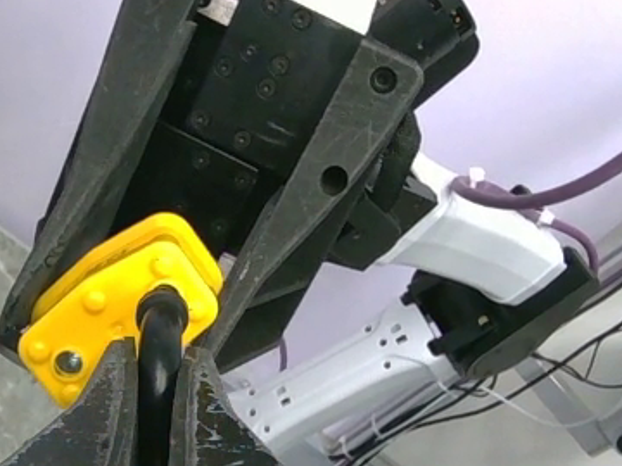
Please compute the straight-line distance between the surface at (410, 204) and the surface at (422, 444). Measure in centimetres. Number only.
83.7
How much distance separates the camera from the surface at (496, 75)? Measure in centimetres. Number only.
77.1
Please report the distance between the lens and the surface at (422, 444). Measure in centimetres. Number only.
114.7
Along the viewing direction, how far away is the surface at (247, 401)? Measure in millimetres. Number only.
618
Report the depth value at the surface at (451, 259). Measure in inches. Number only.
18.8
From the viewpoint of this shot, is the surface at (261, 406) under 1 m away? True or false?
true
